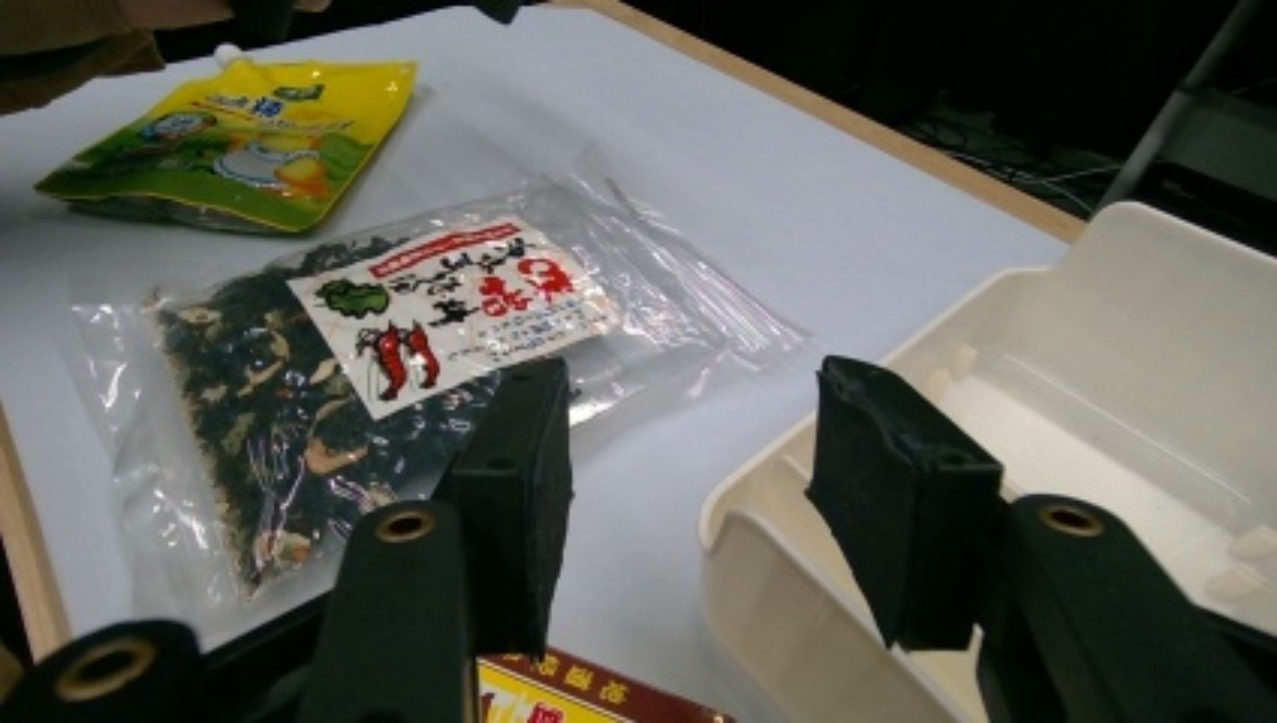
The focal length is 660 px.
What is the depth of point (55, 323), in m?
0.306
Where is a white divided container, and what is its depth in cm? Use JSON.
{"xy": [1097, 366], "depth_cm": 29.2}
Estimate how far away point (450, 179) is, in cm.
40.9
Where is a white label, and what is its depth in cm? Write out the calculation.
Location: (477, 296)
Endpoints: (332, 350), (571, 258)
Size in the image = √((571 - 332)² + (350 - 258)²) = 256 px
Actual size ≈ 12.2 cm
Distance from the camera = focal length · actual size / size in the image = 660 · 12.2 / 256 = 31.5 cm
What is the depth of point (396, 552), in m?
0.063
